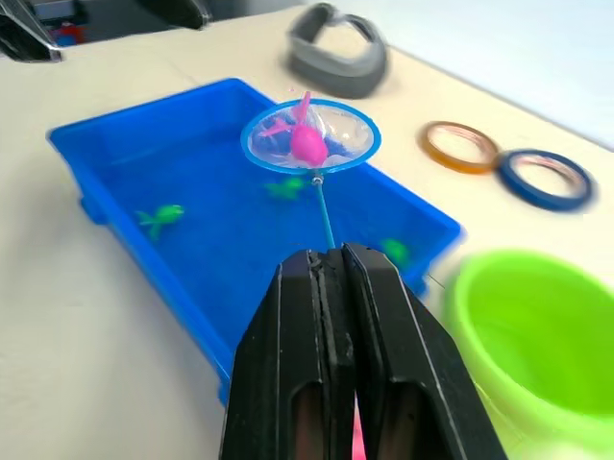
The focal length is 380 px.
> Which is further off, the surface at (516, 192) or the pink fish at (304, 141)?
surface at (516, 192)
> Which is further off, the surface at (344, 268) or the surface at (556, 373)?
surface at (556, 373)
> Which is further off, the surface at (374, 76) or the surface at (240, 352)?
surface at (374, 76)
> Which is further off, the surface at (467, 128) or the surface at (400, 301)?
surface at (467, 128)
